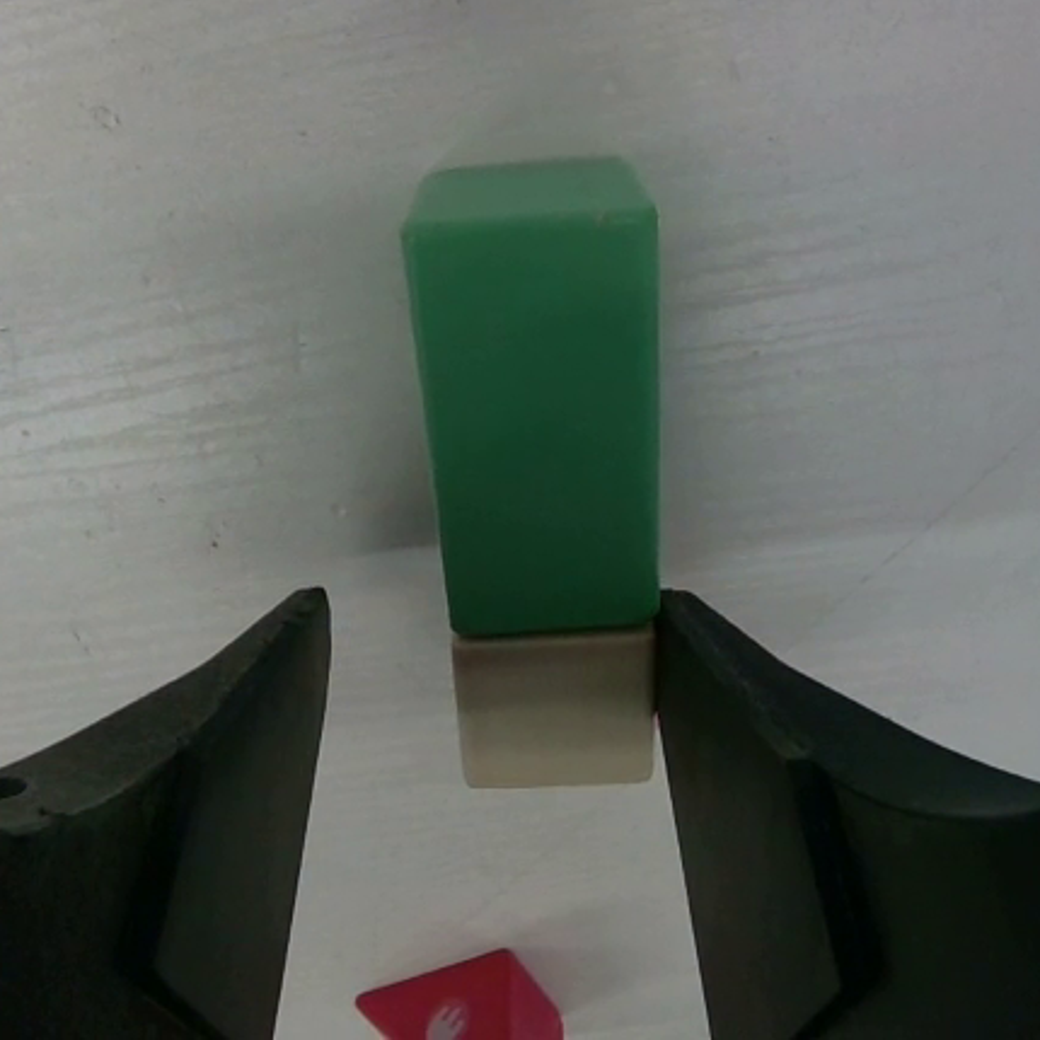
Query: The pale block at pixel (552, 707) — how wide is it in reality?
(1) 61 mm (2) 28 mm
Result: 2
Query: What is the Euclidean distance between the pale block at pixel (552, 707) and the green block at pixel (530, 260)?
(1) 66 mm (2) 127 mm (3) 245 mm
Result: 1
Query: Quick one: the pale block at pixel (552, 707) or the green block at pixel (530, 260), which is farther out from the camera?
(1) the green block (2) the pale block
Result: 2
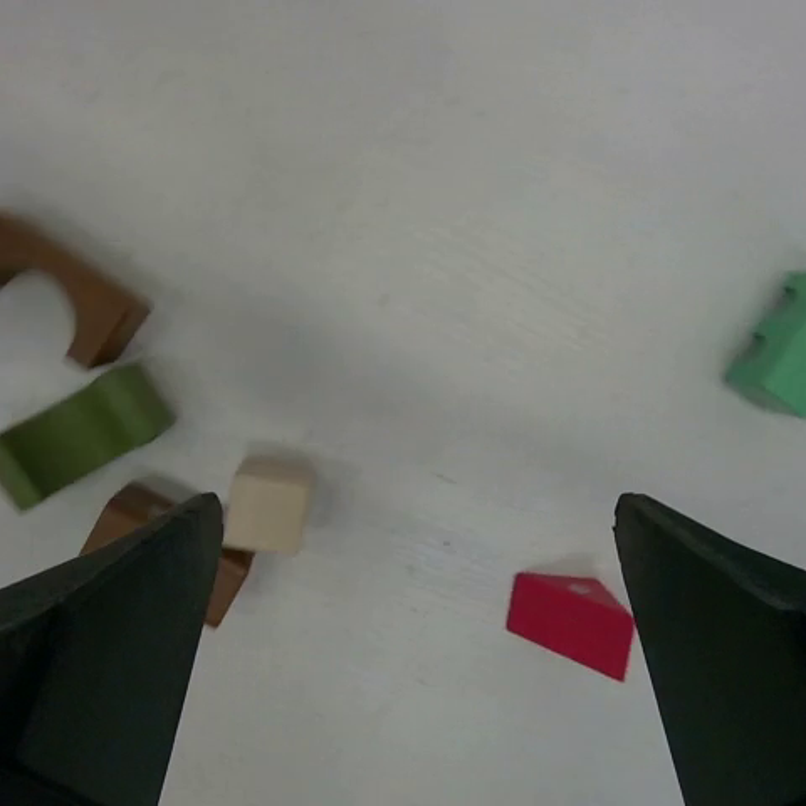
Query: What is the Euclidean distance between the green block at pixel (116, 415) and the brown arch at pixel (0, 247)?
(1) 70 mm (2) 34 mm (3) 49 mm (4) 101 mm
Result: 1
